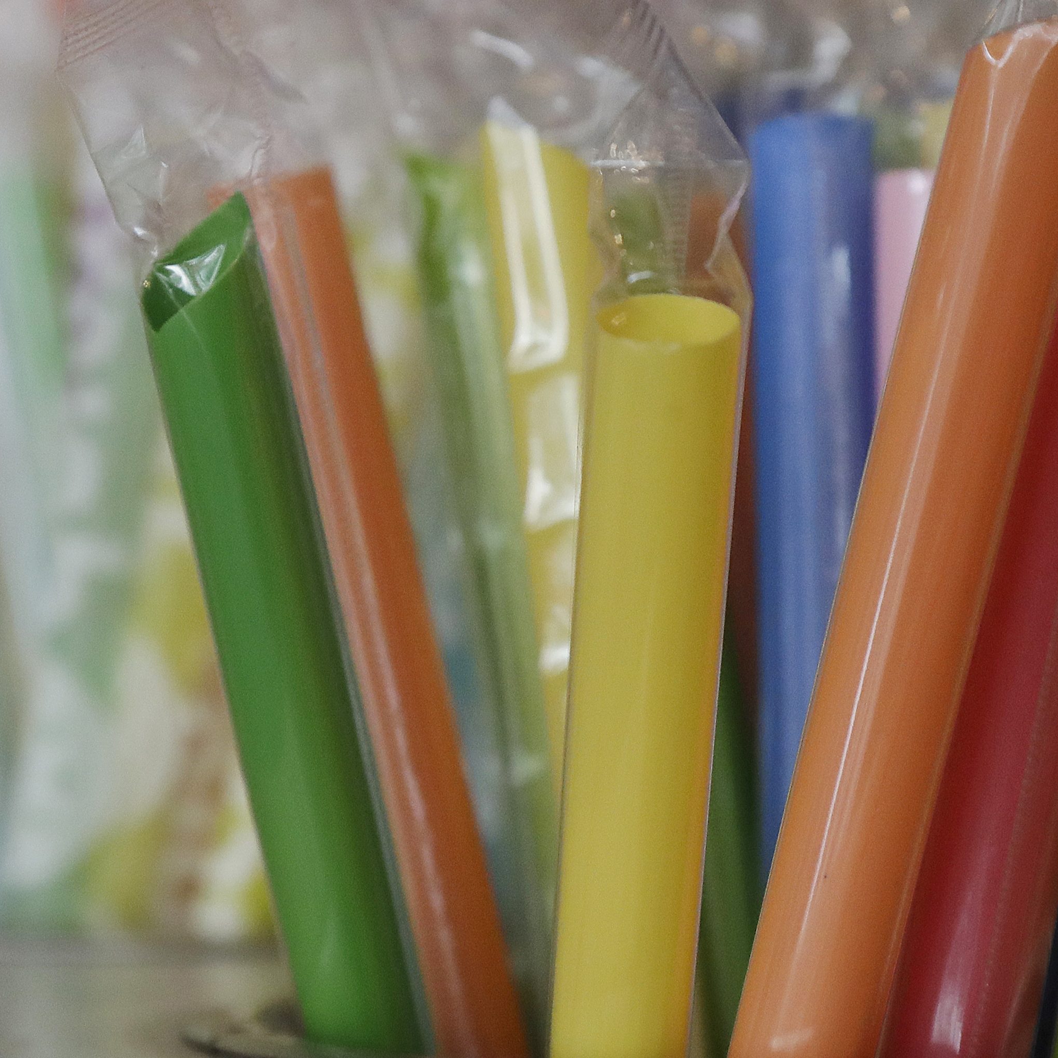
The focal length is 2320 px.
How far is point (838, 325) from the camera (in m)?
0.224
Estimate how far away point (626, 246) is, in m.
0.192
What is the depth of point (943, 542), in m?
0.182
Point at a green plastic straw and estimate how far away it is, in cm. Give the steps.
Pixel: (493, 538)
Edge pixels: (445, 162), (542, 1034)
Size in the image = √((542 − 445)² + (1034 − 162)²) = 877 px
Actual size ≈ 9.0 cm
Depth = focal length × actual size / size in the image = 2320 × 9.0 / 877 = 23.8 cm
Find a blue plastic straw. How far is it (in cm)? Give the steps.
Pixel: (804, 404)
Edge pixels: (768, 859), (822, 114)
Size in the image = √((822 − 768)² + (859 − 114)²) = 747 px
Actual size ≈ 7.2 cm
Depth = focal length × actual size / size in the image = 2320 × 7.2 / 747 = 22.4 cm
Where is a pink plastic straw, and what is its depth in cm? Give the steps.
Pixel: (895, 253)
Edge pixels: (877, 384), (907, 170)
Size in the image = √((907 − 877)² + (384 − 170)²) = 216 px
Actual size ≈ 2.1 cm
Depth = focal length × actual size / size in the image = 2320 × 2.1 / 216 = 22.6 cm
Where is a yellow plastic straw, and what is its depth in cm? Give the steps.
Pixel: (542, 364)
Edge pixels: (524, 128), (554, 770)
Size in the image = √((554 − 524)² + (770 − 128)²) = 643 px
Actual size ≈ 6.2 cm
Depth = focal length × actual size / size in the image = 2320 × 6.2 / 643 = 22.4 cm
